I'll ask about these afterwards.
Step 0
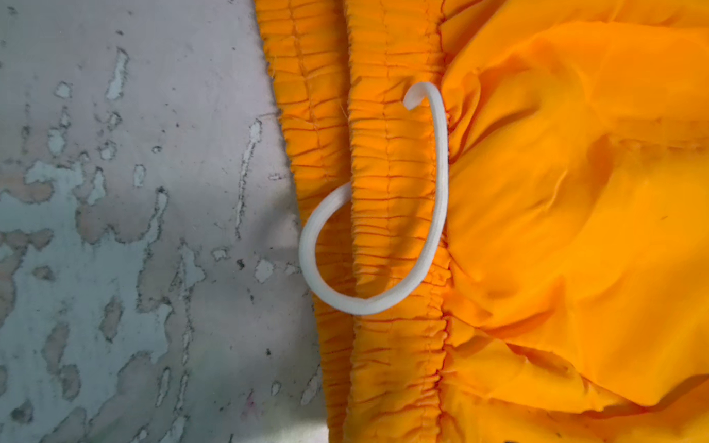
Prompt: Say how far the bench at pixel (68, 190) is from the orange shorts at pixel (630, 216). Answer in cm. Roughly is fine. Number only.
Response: 21

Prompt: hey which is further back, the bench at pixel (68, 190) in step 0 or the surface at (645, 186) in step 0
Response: surface at (645, 186) in step 0

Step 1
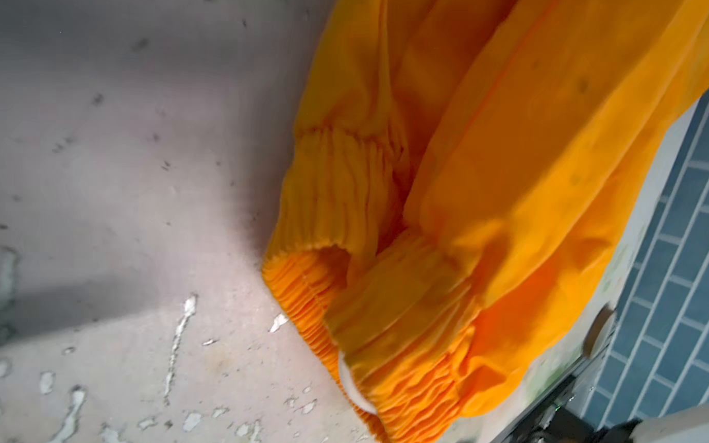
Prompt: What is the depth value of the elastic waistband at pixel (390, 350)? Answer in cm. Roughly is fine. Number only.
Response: 10

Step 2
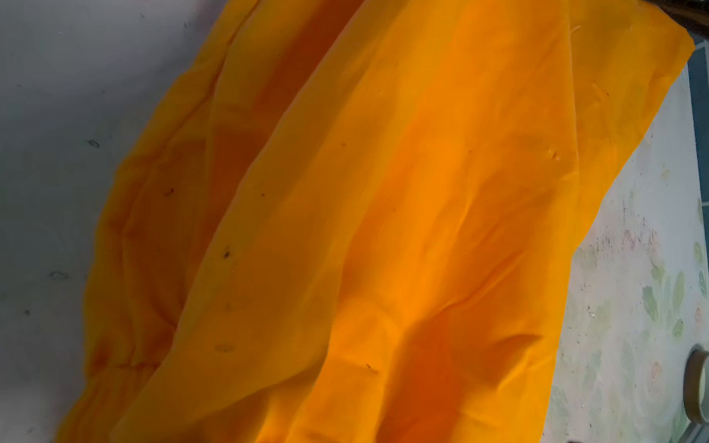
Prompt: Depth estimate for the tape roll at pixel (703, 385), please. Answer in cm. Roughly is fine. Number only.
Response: 40

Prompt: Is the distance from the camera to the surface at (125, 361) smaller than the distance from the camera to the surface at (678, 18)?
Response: Yes

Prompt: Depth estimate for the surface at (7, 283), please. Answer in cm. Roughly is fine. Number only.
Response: 13

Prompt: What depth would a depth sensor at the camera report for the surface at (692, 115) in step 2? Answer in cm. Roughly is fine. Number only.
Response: 50

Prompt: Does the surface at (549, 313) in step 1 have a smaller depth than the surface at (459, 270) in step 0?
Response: No

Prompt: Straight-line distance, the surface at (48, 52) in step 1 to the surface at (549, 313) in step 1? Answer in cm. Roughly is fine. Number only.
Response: 19

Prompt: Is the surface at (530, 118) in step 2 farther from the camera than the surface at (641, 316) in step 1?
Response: No

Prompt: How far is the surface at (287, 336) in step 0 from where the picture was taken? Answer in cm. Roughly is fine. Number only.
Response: 13

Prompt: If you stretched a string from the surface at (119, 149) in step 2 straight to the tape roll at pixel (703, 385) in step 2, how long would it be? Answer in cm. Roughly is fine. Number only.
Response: 65

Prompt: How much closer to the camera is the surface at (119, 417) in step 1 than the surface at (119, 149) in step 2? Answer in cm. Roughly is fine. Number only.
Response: 3

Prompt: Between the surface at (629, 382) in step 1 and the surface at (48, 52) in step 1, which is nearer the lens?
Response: surface at (48, 52) in step 1

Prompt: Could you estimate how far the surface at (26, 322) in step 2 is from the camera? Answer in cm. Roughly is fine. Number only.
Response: 13

